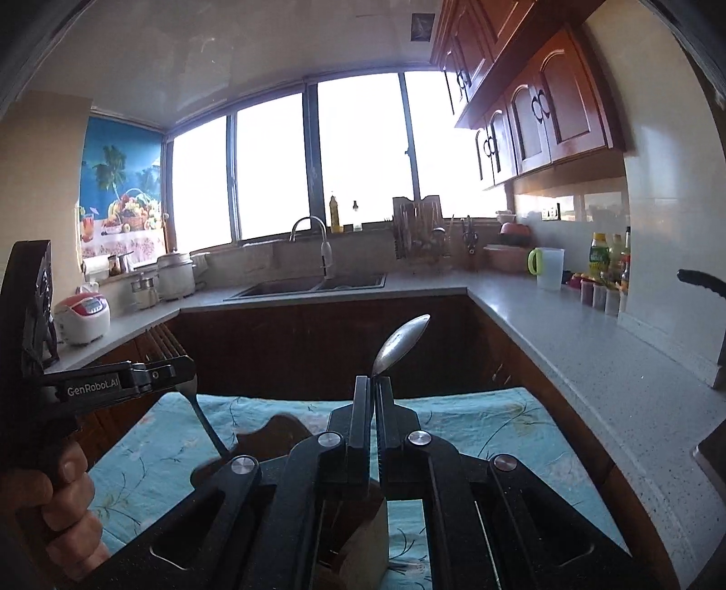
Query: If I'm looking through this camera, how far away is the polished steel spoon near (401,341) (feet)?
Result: 0.4 feet
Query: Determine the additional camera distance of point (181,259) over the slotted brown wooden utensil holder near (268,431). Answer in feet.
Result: 4.3 feet
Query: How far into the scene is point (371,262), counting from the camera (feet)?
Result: 5.3 feet
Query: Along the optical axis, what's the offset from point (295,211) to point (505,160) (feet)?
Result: -2.4 feet
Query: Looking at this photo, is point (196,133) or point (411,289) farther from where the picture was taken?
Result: point (196,133)
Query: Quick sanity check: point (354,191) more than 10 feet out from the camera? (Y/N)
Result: N
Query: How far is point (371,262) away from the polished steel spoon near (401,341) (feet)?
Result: 5.0 feet
